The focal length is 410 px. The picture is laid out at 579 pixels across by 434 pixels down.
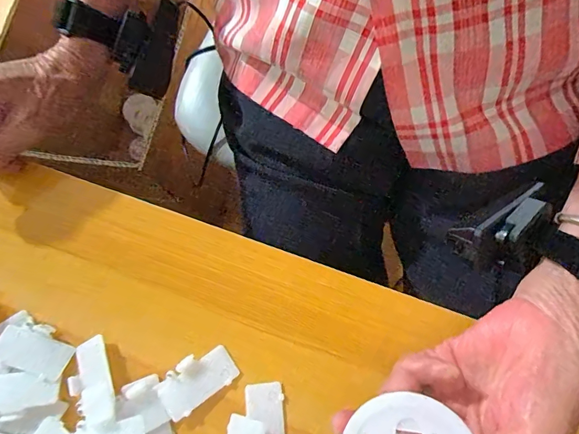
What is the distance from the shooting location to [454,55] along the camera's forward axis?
248 mm

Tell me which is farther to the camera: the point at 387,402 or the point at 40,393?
the point at 40,393

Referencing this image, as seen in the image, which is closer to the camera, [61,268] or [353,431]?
[353,431]

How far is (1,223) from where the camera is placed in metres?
0.32

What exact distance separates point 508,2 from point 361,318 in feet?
0.69

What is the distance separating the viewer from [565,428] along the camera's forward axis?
6.99 inches

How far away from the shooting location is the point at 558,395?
7.17 inches

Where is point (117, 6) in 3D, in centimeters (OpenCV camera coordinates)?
(-12.5, -15.5, 31.7)

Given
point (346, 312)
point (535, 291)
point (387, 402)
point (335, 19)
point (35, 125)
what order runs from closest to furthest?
1. point (387, 402)
2. point (535, 291)
3. point (335, 19)
4. point (346, 312)
5. point (35, 125)

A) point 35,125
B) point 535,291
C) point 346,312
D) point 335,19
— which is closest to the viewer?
point 535,291

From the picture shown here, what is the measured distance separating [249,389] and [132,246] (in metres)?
0.13

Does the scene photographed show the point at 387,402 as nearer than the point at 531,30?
Yes

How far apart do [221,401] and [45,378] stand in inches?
4.44

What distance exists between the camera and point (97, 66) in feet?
1.05

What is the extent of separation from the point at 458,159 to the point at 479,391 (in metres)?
0.16

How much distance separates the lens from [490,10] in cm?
23.2

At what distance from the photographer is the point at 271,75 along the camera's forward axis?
32.8 cm

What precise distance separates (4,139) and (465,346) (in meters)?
0.33

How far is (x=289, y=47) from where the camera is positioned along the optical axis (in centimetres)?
27.6

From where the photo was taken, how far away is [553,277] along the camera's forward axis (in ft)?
0.72

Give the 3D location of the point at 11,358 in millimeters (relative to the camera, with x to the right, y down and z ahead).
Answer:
(-177, 91, 284)

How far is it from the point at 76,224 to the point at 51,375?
102mm

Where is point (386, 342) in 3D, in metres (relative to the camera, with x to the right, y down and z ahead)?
(0.063, 0.080, 0.261)
